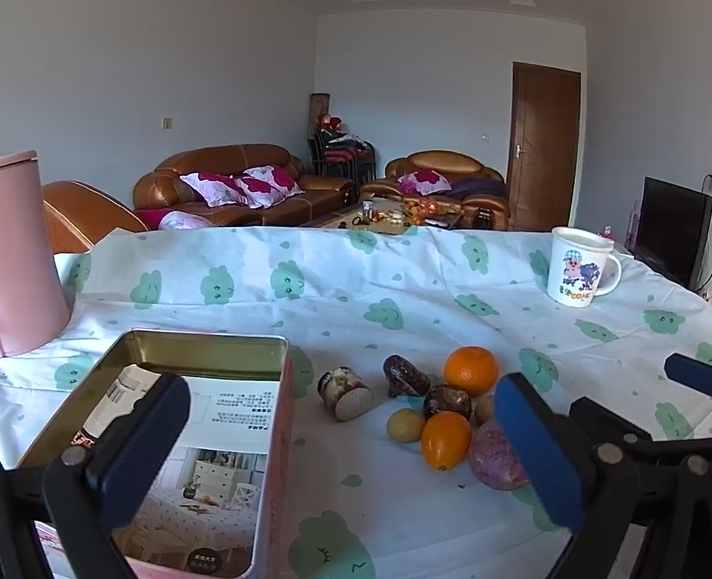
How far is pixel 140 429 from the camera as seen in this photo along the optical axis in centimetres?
7.5

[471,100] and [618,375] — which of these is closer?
[618,375]

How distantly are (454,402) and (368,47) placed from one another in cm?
492.8

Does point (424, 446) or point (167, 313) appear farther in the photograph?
point (167, 313)

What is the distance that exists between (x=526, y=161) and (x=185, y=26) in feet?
12.86

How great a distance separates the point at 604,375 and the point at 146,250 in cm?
58.1

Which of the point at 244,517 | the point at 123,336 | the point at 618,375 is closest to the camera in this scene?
the point at 244,517

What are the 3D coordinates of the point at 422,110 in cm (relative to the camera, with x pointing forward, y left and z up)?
(408.3, -83.4, 217.9)

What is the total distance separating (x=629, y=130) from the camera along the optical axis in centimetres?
236.7

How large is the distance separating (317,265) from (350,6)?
15.915 ft

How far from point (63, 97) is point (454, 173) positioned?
3.77 m

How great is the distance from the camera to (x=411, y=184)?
3607 millimetres

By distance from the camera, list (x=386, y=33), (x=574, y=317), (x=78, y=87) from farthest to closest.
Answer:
(x=386, y=33), (x=78, y=87), (x=574, y=317)

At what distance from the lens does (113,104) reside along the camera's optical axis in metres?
1.96

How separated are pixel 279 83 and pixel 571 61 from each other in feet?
11.68

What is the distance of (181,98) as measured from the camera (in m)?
2.54

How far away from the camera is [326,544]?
6.64 inches

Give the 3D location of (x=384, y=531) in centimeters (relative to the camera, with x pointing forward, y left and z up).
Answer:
(17.9, -1.8, -14.0)

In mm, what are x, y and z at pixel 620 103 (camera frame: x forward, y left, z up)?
(2454, -2524, 1695)

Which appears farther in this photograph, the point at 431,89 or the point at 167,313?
the point at 431,89

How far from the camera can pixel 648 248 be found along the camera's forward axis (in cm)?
160.0

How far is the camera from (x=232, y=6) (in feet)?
8.80

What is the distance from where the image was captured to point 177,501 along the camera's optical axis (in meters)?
0.18
